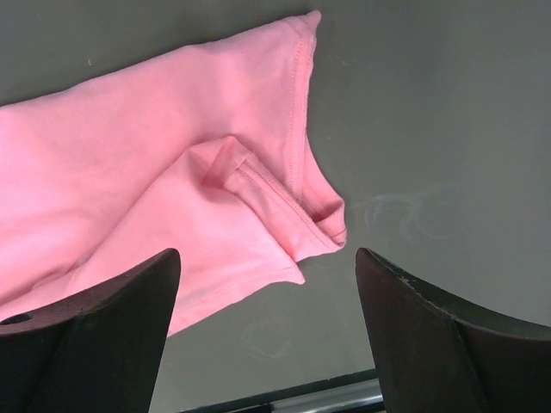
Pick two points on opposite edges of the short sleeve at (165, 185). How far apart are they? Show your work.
Physical size: about 20.5 cm
Opposite edges: (132, 66), (202, 318)
Size in the image = sqrt((202 - 132)^2 + (318 - 66)^2) = 262 px
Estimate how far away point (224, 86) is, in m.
0.219
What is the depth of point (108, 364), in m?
0.083
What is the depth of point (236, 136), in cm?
23.1
